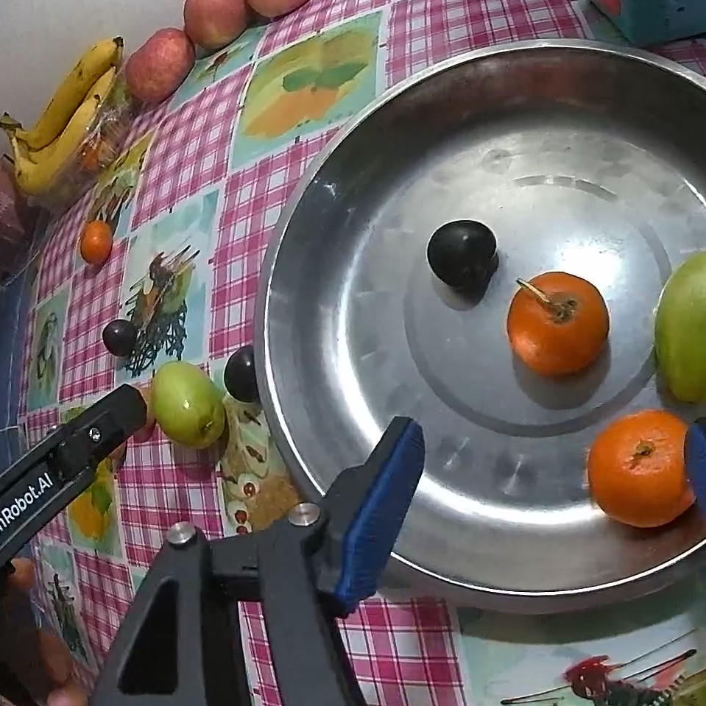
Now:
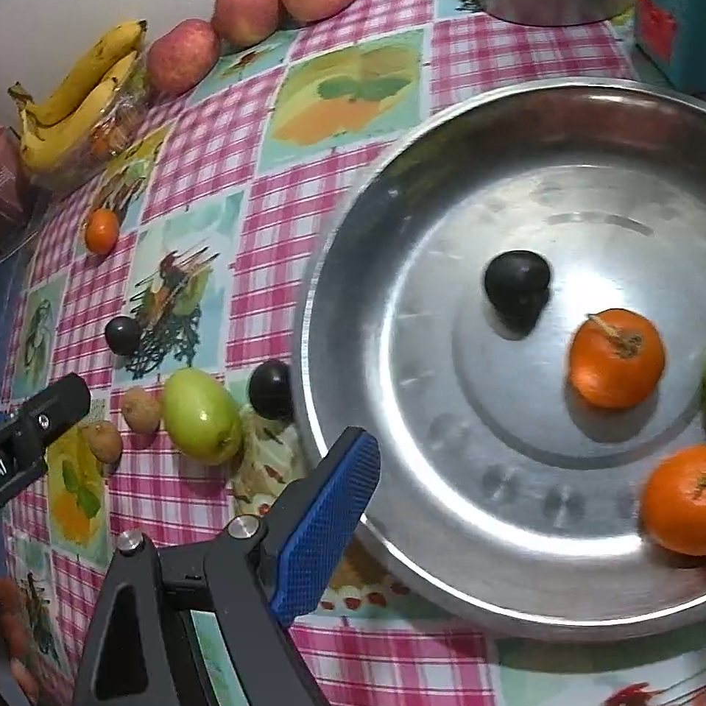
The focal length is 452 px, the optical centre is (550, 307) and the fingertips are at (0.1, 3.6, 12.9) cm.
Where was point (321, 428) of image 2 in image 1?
[281, 407]
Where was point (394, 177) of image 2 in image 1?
[343, 161]
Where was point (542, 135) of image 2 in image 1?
[486, 103]
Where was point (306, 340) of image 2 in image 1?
[267, 326]
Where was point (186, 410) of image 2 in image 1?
[172, 400]
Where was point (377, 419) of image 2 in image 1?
[336, 395]
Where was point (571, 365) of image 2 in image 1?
[510, 333]
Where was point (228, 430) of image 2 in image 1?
[209, 415]
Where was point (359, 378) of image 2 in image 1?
[319, 357]
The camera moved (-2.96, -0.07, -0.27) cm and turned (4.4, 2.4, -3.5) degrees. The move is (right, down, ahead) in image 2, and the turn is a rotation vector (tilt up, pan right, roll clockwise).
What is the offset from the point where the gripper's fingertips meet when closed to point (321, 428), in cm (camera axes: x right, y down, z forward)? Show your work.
In image 1: (281, 407)
Lens distortion: too large to triangulate
Depth by eye ≈ 14.8 cm
Right of the camera ≈ -8.5 cm
Down from the camera ≈ 4.5 cm
From the fingertips = (right, down, depth) − fingertips = (-8.5, 4.5, 14.8) − (0.1, 3.6, 12.9) = (-8.6, 0.9, 1.9) cm
Between the fingers? no
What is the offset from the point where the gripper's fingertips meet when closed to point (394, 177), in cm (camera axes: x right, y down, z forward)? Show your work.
In image 1: (343, 161)
Lens distortion: too large to triangulate
Depth by eye ≈ 19.2 cm
Right of the camera ≈ -7.2 cm
Down from the camera ≈ -5.9 cm
From the fingertips = (right, down, depth) − fingertips = (-7.2, -5.9, 19.2) − (0.1, 3.6, 12.9) = (-7.3, -9.5, 6.3) cm
Between the fingers? no
